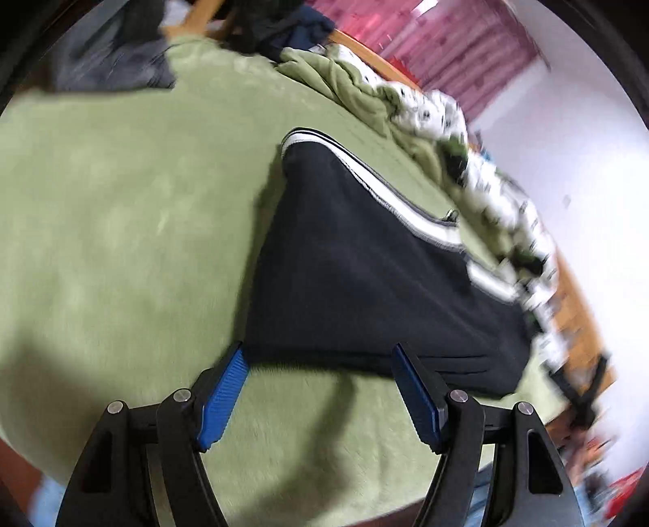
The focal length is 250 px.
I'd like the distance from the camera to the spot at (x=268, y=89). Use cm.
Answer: 39.6 cm.
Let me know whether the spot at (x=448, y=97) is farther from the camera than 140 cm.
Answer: No.
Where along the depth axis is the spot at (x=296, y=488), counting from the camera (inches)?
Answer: 3.9 in.
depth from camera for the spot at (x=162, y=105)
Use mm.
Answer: 188 mm.
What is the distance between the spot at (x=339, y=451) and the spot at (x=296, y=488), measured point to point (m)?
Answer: 0.037 m.
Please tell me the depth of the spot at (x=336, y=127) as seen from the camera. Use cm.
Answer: 46.9 cm.
